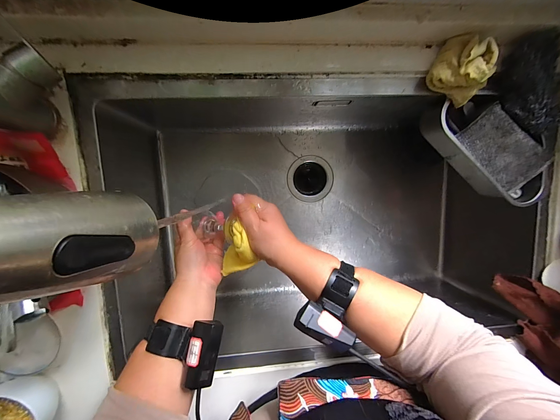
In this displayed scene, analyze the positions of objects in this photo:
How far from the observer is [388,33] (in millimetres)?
347

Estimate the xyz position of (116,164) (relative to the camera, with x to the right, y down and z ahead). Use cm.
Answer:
(-27.2, -7.5, 41.7)

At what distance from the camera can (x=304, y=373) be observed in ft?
1.278

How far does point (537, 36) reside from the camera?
33.3 cm

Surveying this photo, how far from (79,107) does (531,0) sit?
0.584 meters

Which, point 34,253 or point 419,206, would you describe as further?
point 419,206

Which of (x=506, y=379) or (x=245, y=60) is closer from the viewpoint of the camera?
(x=506, y=379)

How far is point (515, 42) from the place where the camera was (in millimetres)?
348

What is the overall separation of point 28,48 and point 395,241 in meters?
0.712

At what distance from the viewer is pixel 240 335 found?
468mm

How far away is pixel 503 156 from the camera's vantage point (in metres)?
0.395

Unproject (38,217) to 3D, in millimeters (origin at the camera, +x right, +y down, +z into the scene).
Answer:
(-91, 3, 95)

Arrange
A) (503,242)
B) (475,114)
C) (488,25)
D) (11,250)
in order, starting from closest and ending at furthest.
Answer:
(11,250) → (488,25) → (475,114) → (503,242)

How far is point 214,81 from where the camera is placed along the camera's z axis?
1.132 feet

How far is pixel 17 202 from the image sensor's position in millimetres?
93

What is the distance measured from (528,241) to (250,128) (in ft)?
1.861

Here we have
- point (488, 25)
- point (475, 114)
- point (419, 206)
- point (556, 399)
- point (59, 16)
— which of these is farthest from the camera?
point (419, 206)

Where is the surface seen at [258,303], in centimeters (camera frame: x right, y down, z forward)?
(-4.7, 20.9, 55.7)

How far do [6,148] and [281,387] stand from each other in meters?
0.451

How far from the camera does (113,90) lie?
1.101ft

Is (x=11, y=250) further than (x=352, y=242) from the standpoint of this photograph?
No

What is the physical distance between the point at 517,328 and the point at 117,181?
0.729 meters

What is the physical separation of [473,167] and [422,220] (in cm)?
27.4
